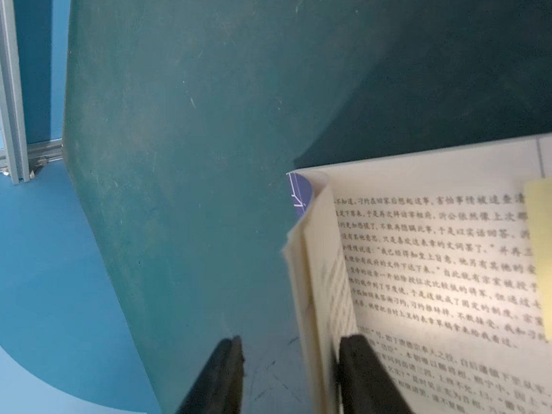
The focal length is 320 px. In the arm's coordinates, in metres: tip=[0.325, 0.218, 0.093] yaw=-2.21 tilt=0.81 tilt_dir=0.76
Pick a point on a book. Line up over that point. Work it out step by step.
Book: at (410, 253)
Where the gripper would land: (413, 256)
Gap right in the image: about -0.001 m
Gap up in the image: about 0.002 m
Image right, in the arm's axes = (cos(yaw), sin(yaw)) = (cos(-2.21), sin(-2.21)) = (-0.597, -0.803)
Image up, in the arm's axes = (-sin(yaw), cos(yaw)) = (0.803, -0.597)
Move = gap right * image right + gap up * image up = -0.001 * (-0.597, -0.803) + 0.002 * (0.803, -0.597) = (0.002, 0.000) m
New position = tip + move = (0.325, 0.218) + (0.002, 0.000) = (0.327, 0.218) m
Distance to move = sqrt(0.002^2 + 0.000^2) = 0.002 m
Lined up to begin with (within 0.02 m)? 0.002 < 0.02, so yes
